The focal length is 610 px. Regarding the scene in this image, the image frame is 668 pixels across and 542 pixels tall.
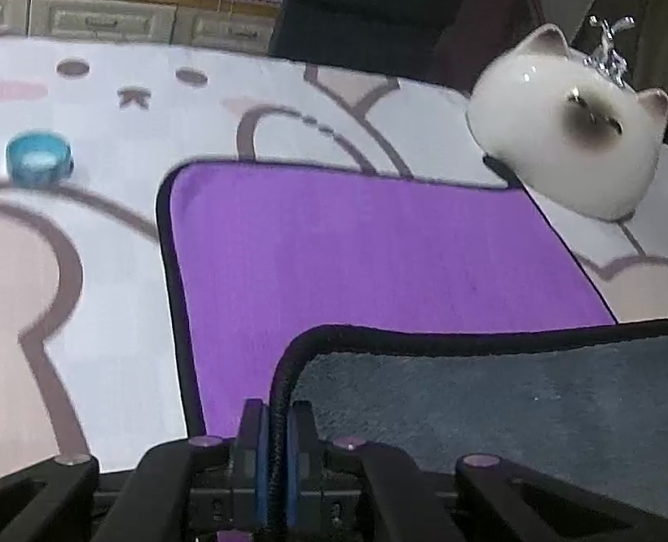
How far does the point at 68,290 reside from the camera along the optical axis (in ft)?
0.87

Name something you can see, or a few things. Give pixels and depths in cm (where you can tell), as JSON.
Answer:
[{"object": "purple towel", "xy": [363, 266], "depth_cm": 33.7}, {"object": "small blue ring", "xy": [39, 158]}, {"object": "white cat-shaped ceramic", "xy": [567, 136], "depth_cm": 45.4}]

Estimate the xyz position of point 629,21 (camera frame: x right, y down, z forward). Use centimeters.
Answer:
(24.6, -20.2, 42.7)

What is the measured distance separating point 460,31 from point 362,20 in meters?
0.91

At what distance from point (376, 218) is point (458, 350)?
0.20 metres

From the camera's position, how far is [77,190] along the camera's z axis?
1.022 feet

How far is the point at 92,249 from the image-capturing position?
286mm

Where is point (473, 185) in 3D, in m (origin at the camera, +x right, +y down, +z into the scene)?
(0.105, -0.063, 0.446)

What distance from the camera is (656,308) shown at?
16.97 inches

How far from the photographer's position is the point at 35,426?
213 millimetres

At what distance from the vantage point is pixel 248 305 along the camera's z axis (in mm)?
290

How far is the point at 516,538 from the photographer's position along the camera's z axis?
0.07 m

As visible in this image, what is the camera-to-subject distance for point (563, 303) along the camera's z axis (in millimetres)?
381

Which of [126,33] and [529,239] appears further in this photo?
[126,33]

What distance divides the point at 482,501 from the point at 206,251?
243 mm

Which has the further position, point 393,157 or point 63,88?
point 393,157

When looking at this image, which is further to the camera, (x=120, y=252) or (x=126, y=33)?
(x=126, y=33)

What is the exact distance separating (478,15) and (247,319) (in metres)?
1.92
